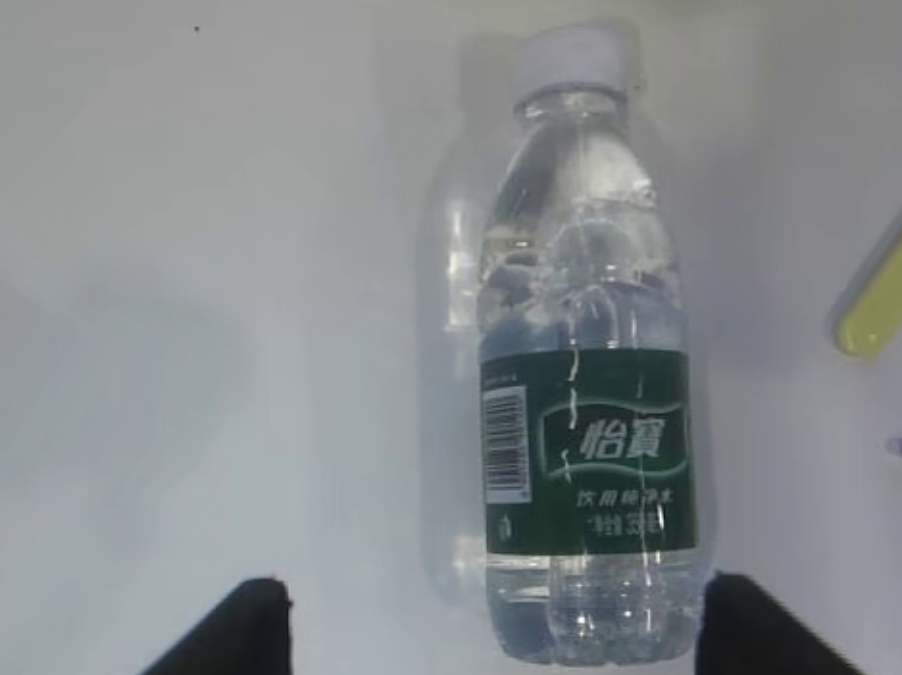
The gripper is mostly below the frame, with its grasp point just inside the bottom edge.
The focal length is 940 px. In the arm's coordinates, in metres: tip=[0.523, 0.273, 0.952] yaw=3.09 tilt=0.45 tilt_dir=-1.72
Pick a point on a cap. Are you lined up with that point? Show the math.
Cap: at (568, 56)
Going straight down, the gripper lands at: (459, 542)
Error right in the picture ≈ 0.029 m
Error up in the picture ≈ 0.141 m
Picture right, in the arm's axes = (cos(yaw), sin(yaw)) = (cos(3.09), sin(3.09)) = (-0.999, 0.052)
Picture up, in the arm's axes = (-sin(yaw), cos(yaw)) = (-0.052, -0.999)
Move = error right × picture right + error up × picture up = 0.029 × (-0.999, 0.052) + 0.141 × (-0.052, -0.999) = (-0.036, -0.139) m
Target = tip + move = (0.523, 0.273) + (-0.036, -0.139) = (0.487, 0.134) m
Length of the move = √((-0.036)² + (-0.139)²) = 0.144 m
Lined up (within 0.02 m)? 0.144 ≥ 0.02, so no
